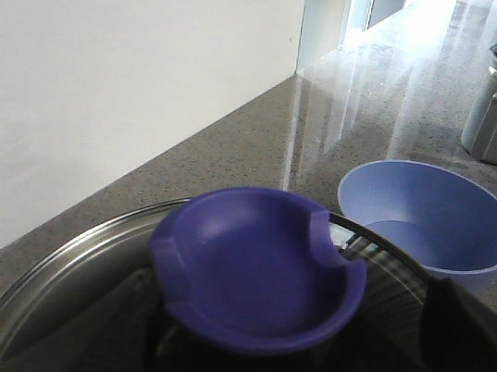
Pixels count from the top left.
**Question:** Are the gripper and the bowl at (255, 279) aligned to within 2.7 cm? Return a boolean.
**Answer:** true

**Question:** depth of the bowl at (255, 279)
A rough figure will do.
**Answer:** 13 cm

